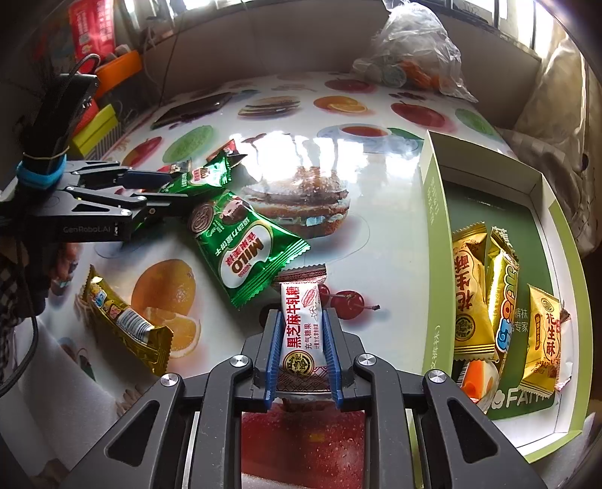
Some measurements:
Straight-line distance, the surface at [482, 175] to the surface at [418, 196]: 87 millimeters.
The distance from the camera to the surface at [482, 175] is 164 millimeters.
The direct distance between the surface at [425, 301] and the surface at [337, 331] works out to 66 millimeters.
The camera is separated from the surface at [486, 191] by 159 millimeters.
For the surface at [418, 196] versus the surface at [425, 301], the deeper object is the surface at [418, 196].
